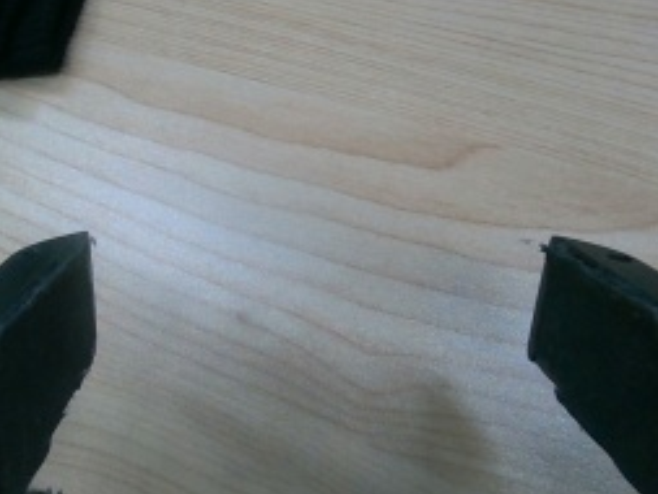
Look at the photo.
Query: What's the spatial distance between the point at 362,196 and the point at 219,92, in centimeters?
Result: around 5.5cm
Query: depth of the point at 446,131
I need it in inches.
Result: around 6.3in
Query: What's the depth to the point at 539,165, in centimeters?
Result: around 15.6cm
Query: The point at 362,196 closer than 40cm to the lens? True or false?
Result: true
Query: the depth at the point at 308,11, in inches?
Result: around 7.2in
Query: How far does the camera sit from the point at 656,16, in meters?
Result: around 0.186m
